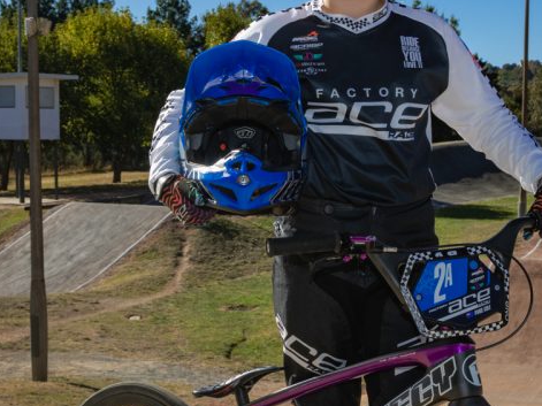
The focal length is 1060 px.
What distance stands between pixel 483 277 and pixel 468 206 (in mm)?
41188

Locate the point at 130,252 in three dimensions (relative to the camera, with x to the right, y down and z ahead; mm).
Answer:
(-4095, 1468, 31505)

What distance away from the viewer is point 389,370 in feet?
10.0

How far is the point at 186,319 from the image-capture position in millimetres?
23277

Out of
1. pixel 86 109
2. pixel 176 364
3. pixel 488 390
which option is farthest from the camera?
pixel 86 109

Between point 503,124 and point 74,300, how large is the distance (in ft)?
76.8

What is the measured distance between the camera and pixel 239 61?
304cm

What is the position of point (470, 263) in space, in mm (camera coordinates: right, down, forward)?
(555, 169, 2922)

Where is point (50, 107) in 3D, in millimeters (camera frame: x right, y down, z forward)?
(-8284, -3564, 41124)

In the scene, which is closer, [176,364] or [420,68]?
[420,68]

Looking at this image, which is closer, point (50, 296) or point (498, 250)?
point (498, 250)

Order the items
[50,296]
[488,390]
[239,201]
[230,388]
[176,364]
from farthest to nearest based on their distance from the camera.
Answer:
[50,296], [176,364], [488,390], [230,388], [239,201]

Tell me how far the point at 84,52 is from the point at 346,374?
54.9 metres

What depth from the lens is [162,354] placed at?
1982 cm

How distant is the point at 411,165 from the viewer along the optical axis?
3.25 m

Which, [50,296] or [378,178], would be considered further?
[50,296]

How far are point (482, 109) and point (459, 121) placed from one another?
10cm

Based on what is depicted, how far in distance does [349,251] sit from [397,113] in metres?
0.53

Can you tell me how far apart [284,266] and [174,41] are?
58705mm

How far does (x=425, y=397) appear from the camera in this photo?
2832 mm

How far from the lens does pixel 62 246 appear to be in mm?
35039

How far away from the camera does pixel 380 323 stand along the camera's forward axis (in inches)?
124

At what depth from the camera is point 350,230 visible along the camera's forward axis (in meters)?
3.19
